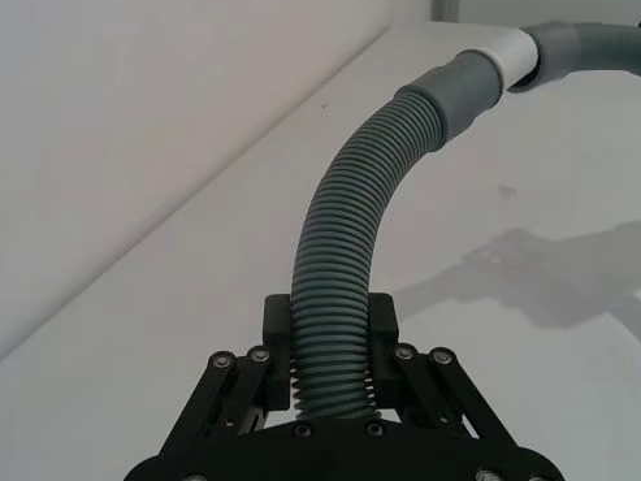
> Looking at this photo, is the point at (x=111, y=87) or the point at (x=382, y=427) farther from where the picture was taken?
The more distant is the point at (x=111, y=87).
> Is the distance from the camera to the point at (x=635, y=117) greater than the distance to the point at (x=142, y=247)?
yes
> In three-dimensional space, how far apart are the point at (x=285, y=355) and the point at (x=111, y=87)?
I'd say 32.1 centimeters.
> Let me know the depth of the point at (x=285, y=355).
It's roughly 15.2 centimeters from the lens.
